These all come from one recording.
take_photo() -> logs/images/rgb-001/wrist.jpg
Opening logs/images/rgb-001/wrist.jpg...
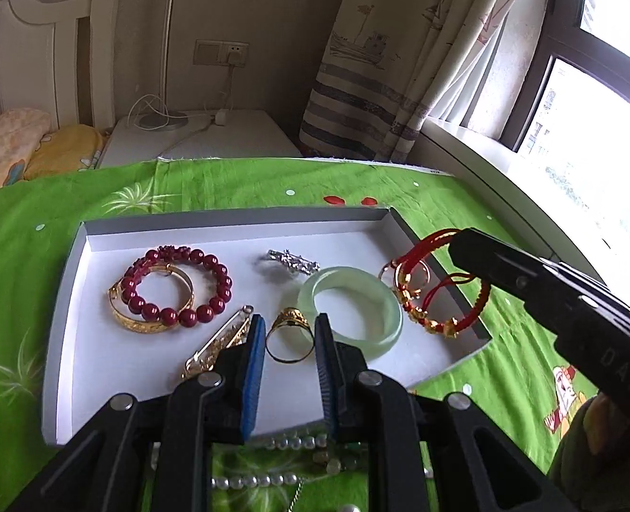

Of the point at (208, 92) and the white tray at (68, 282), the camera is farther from the point at (208, 92).
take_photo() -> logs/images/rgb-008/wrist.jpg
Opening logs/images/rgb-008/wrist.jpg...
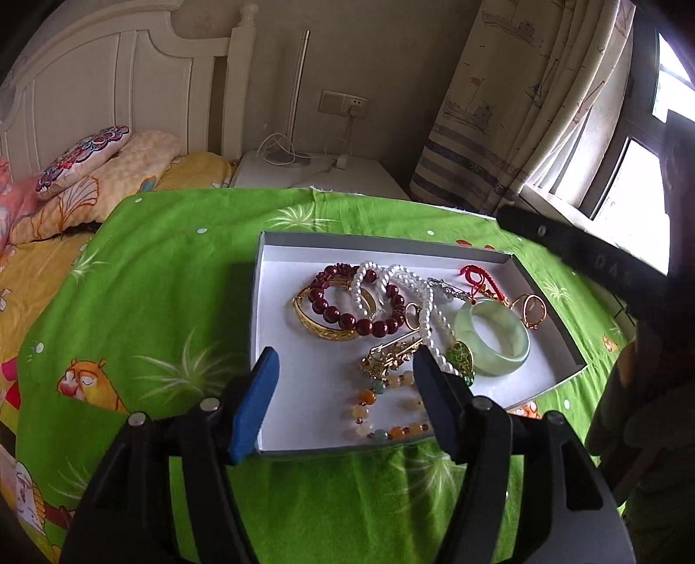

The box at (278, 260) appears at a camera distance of 8.8 inches.
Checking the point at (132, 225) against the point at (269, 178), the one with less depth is the point at (132, 225).
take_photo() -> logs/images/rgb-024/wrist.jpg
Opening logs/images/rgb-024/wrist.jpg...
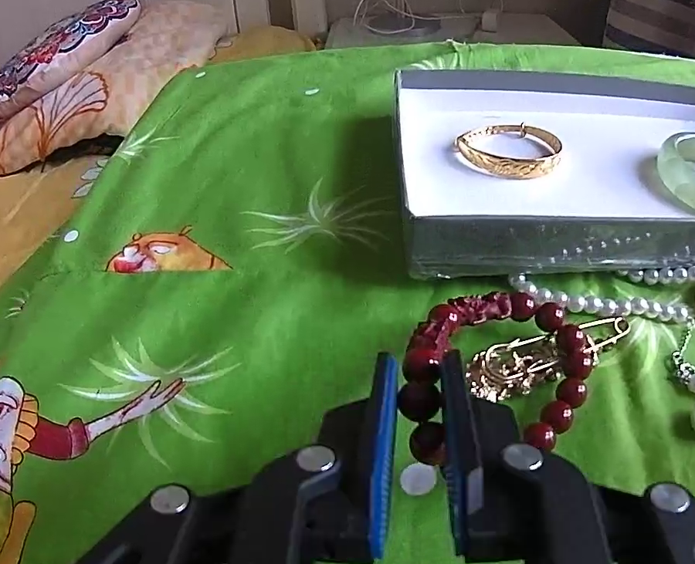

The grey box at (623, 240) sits 6.9 inches from the camera.
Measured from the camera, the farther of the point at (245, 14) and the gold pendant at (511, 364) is the point at (245, 14).
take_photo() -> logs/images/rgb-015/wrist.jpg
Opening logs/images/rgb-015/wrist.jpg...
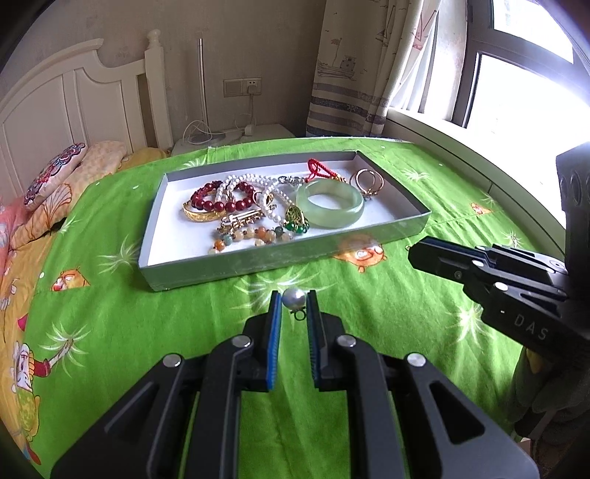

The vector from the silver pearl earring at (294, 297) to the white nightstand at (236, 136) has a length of 35.9 inches.
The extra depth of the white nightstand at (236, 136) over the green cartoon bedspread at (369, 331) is 27.8 inches.
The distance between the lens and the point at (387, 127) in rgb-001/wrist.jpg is 27.2 inches.
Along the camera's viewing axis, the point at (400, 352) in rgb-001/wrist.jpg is 8.1 inches out.
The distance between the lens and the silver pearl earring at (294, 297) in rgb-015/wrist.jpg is 4.8 inches.
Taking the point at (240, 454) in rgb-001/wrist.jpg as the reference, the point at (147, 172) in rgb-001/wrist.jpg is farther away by 6.0 inches.
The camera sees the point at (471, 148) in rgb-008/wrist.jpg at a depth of 26.0 inches.
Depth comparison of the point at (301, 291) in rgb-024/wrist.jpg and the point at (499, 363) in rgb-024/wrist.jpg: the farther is the point at (301, 291) in rgb-024/wrist.jpg.
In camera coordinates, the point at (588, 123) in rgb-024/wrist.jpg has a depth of 11.2 inches.
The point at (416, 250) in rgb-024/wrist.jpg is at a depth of 7.4 inches.
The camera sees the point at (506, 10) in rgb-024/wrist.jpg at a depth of 37.2 inches.
